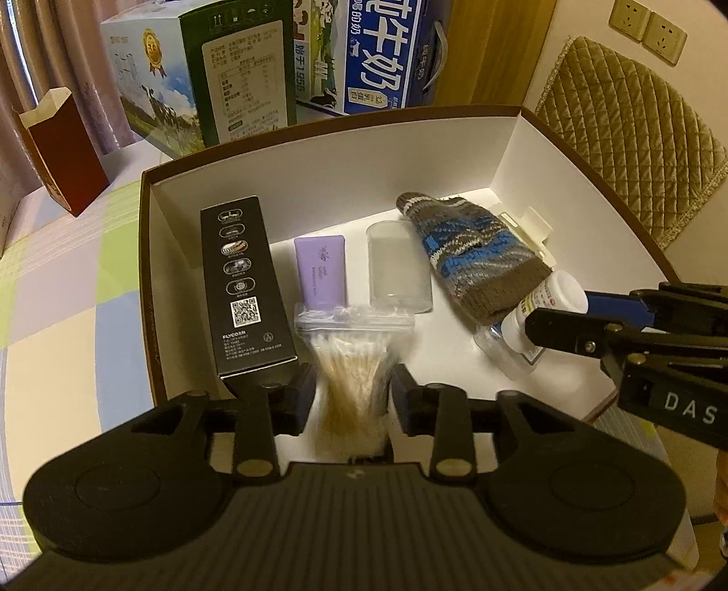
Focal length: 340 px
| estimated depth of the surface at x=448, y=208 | 0.28 meters |
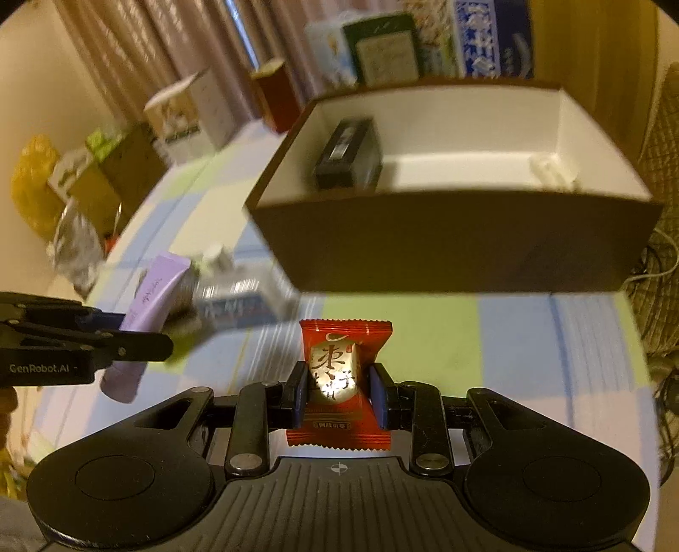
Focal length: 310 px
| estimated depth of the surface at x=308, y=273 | 0.30 meters |
